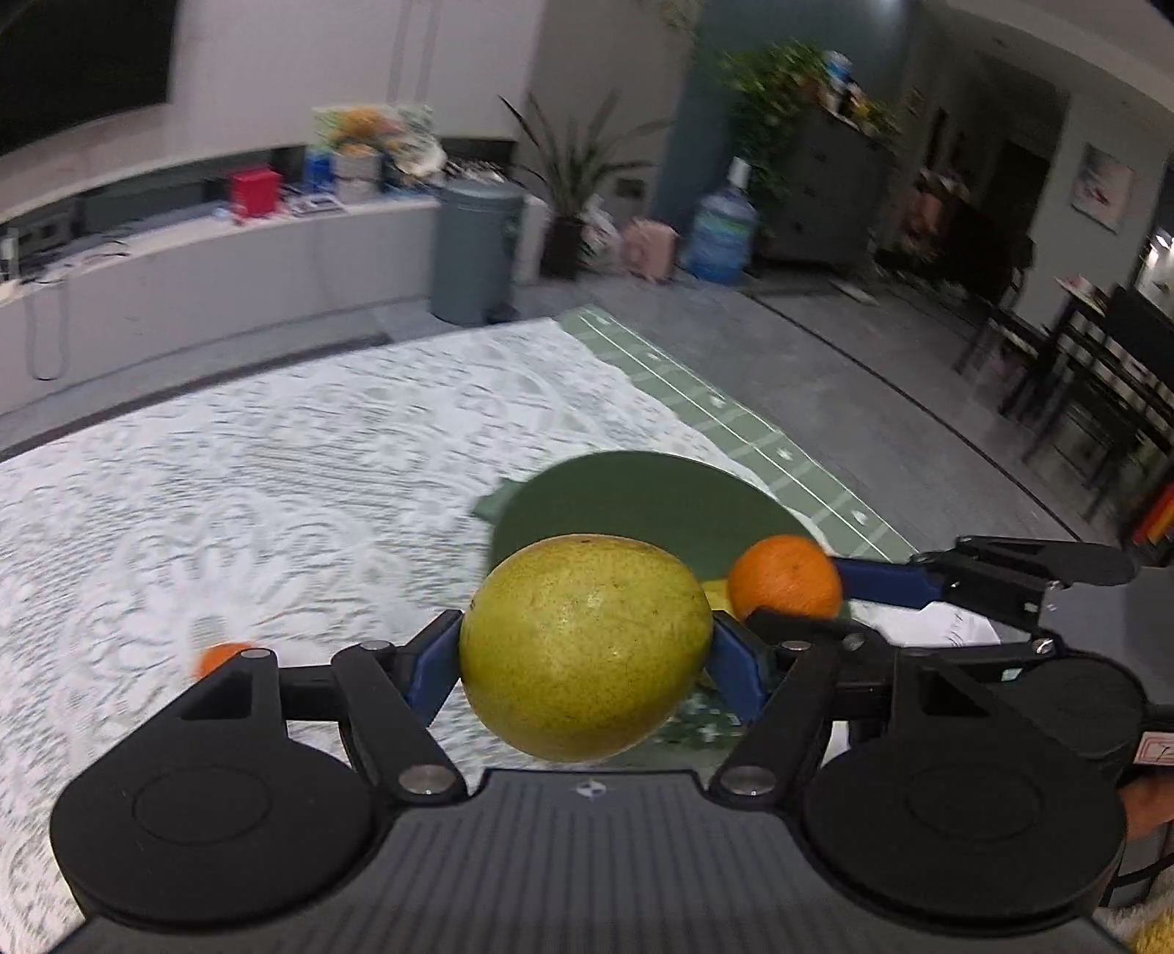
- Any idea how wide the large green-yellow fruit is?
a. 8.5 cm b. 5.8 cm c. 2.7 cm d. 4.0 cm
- b
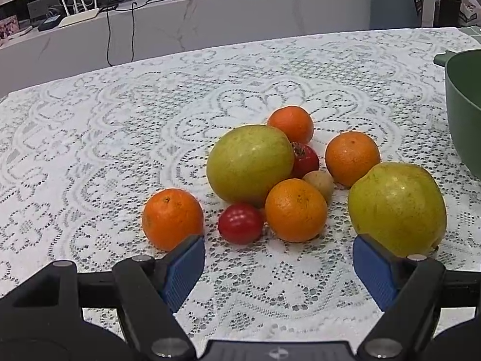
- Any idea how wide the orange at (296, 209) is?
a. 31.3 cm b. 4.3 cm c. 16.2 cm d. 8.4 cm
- b
